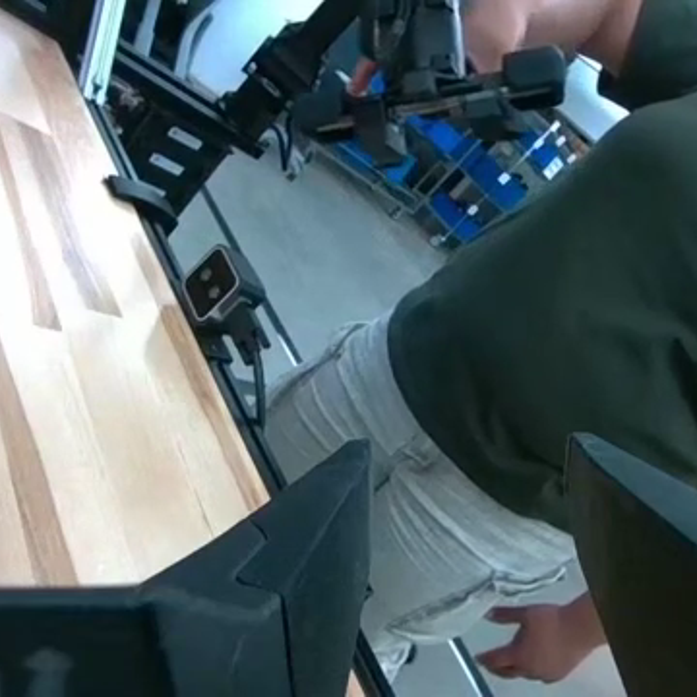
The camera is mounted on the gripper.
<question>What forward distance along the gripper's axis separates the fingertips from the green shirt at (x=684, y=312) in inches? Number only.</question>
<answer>14.1</answer>
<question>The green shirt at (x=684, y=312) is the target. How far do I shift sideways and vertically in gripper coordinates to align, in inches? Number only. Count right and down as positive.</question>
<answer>7.8, 3.0</answer>
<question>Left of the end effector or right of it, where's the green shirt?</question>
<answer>right</answer>
